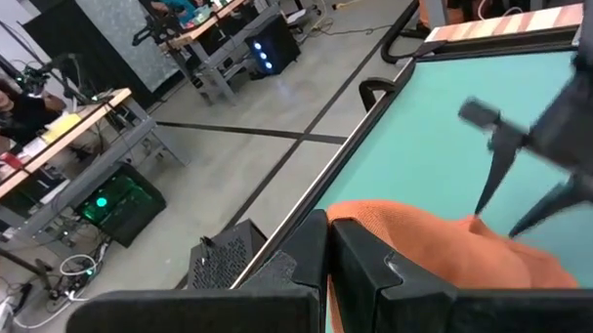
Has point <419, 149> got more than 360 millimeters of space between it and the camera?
yes

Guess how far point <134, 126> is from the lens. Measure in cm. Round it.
247 centimeters

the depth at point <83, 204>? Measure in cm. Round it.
210 centimeters

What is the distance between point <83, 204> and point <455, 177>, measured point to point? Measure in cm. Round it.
233 centimeters

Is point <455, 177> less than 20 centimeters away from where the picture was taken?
no

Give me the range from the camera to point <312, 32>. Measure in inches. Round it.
141 inches

